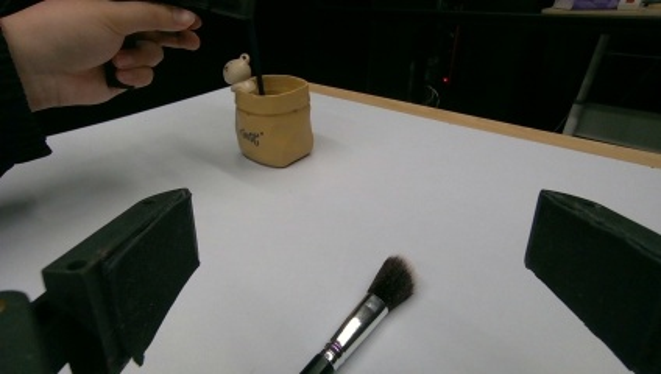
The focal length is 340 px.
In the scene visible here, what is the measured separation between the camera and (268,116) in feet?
1.05

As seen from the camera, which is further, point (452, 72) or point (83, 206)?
point (452, 72)

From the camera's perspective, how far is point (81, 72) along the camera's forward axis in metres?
0.28

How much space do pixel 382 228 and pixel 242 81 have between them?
0.20 meters

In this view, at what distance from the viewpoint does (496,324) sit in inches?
7.28

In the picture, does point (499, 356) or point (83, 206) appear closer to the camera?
point (499, 356)

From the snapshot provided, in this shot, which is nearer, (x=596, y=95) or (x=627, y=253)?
(x=627, y=253)

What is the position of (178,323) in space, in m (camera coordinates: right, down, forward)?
(-0.087, 0.079, 0.194)

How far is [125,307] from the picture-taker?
60mm

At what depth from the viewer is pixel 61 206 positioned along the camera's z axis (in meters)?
0.30

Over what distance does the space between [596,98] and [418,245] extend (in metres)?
1.55

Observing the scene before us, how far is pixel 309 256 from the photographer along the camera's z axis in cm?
23.8

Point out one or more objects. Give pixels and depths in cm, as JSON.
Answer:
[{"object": "dark stick", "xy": [256, 63], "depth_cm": 34.1}]

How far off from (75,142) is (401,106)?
462 millimetres

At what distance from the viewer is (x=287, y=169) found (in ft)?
1.14

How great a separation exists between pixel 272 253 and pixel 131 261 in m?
0.18

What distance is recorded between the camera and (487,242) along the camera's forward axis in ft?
0.79

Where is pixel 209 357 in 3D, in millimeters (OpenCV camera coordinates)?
(-63, 89, 176)
